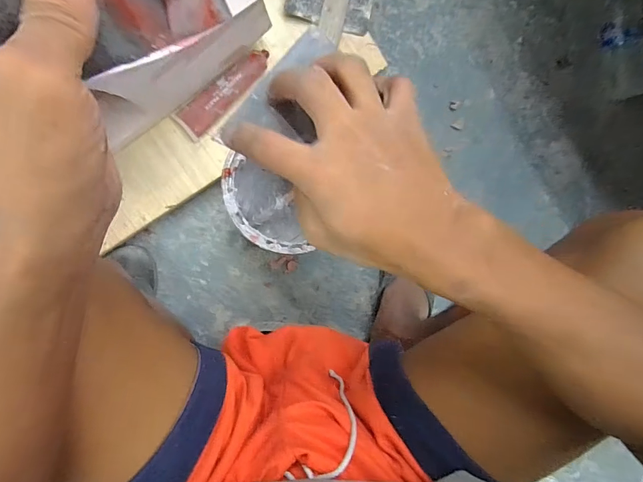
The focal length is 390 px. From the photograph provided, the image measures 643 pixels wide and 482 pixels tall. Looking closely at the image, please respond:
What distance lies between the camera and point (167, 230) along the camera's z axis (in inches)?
25.47

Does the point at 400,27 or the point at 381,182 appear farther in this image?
the point at 400,27

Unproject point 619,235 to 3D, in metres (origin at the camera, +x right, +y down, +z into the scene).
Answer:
(0.239, -0.003, 0.331)

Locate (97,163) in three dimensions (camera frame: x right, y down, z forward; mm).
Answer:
(-89, -30, 149)

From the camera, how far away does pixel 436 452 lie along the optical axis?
380 millimetres

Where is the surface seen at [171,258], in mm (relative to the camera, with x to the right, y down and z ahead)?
(-259, 31, 650)

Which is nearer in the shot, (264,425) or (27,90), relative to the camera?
(27,90)

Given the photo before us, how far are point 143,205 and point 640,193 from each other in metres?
1.02

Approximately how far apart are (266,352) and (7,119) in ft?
1.32

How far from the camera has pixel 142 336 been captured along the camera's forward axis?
327 mm

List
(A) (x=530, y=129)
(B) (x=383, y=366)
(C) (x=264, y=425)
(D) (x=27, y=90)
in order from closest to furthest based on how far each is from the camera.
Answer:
(D) (x=27, y=90) < (C) (x=264, y=425) < (B) (x=383, y=366) < (A) (x=530, y=129)

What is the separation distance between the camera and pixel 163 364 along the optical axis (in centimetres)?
33.5

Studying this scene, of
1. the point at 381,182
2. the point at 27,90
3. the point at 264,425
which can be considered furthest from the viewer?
the point at 264,425

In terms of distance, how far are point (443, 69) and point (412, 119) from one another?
21.78 inches

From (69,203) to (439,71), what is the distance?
28.22 inches

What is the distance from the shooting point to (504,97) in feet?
2.45

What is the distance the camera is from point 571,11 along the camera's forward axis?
79.5 centimetres

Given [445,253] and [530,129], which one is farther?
[530,129]

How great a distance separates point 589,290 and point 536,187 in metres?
0.61

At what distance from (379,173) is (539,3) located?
2.559 feet

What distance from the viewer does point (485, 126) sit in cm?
75.4

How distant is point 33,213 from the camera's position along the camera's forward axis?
5.60 inches

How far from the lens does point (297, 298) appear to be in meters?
0.68
